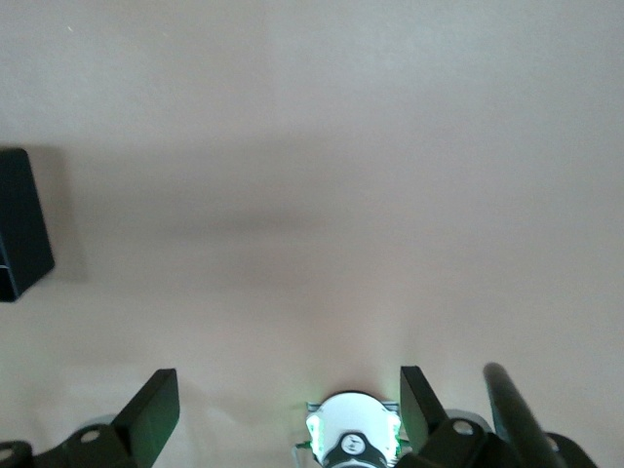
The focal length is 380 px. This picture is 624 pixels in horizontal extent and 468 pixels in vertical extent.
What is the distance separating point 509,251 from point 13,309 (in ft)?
3.113

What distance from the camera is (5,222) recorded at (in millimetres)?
576

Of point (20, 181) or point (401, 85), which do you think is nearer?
point (401, 85)

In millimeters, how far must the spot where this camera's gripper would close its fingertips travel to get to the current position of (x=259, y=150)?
484

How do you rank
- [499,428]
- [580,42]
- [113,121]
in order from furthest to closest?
[113,121] → [580,42] → [499,428]

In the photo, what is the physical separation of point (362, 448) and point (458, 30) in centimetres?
67.8

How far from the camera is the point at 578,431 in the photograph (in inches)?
30.00

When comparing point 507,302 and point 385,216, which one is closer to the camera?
point 385,216

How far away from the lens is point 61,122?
604mm

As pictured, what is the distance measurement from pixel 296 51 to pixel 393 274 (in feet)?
1.285

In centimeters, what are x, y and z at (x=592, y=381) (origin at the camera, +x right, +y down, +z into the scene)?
(53.2, 28.0, 71.6)

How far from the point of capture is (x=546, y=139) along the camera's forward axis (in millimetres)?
563

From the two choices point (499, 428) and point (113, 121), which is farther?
point (113, 121)

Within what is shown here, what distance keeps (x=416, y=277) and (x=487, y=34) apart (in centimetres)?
38.5

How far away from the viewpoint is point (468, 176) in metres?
0.592

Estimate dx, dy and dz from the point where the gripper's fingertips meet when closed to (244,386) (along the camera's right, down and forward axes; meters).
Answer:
(-0.135, 0.254, 0.618)

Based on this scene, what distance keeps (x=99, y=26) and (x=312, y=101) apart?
0.330m

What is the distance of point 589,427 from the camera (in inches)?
29.81

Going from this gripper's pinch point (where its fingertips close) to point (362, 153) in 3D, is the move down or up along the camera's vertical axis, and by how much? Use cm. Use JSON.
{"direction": "up", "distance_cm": 18.8}

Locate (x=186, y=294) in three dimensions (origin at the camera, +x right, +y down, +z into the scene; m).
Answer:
(-0.241, 0.112, 0.709)

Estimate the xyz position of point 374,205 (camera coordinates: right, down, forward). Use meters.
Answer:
(0.099, -0.050, 0.619)

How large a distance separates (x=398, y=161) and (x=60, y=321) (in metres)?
0.723

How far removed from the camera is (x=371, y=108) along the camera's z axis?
0.565 metres

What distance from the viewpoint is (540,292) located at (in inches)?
25.78

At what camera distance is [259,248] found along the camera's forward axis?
0.663 metres

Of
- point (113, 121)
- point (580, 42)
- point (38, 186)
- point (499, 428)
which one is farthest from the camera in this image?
point (38, 186)

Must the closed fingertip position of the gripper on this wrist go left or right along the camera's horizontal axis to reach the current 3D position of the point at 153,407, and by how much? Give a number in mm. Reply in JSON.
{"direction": "left", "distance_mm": 43}
